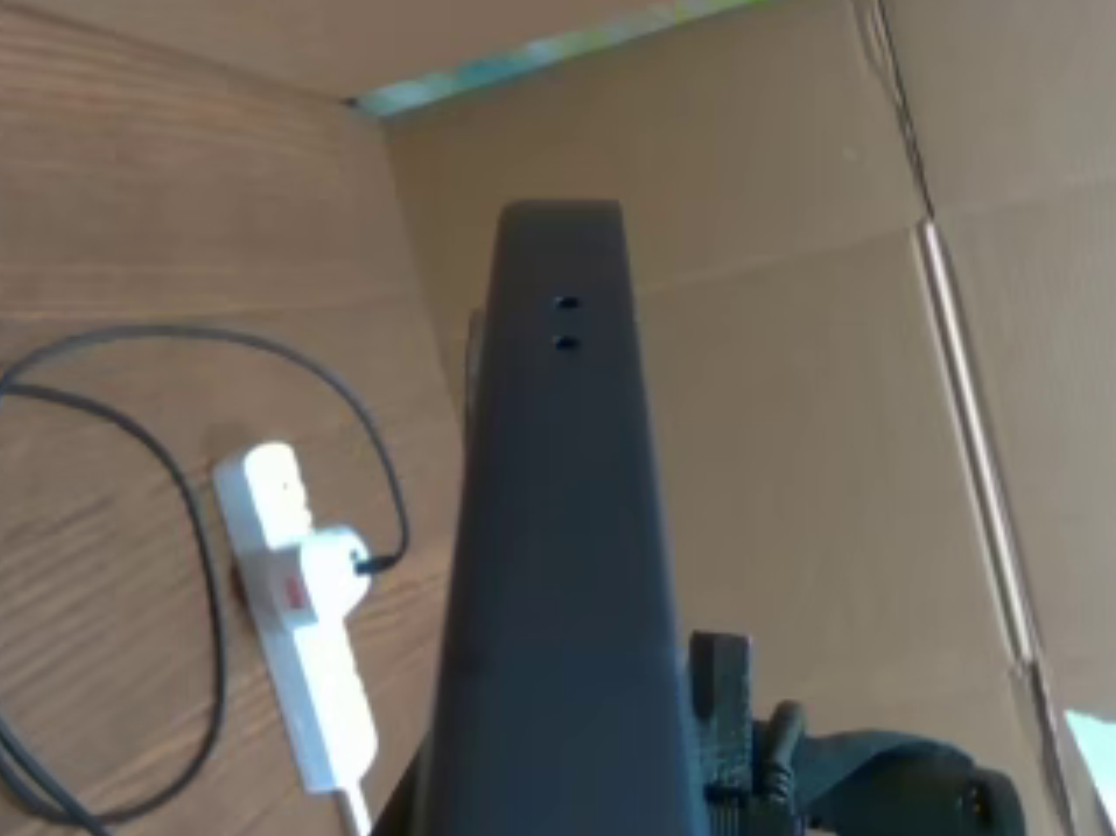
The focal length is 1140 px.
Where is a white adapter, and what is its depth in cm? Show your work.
Pixel: (295, 557)
Opposite edges: (269, 442), (363, 772)
Apparent size = √((363 - 269)² + (772 - 442)²) = 343 px
Real size ≈ 20.7 cm
Distance from the camera = focal length · real size / apparent size = 1140 · 20.7 / 343 = 68.8 cm
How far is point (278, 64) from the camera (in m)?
0.805
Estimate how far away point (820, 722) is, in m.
0.997
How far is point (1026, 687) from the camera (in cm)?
95.4
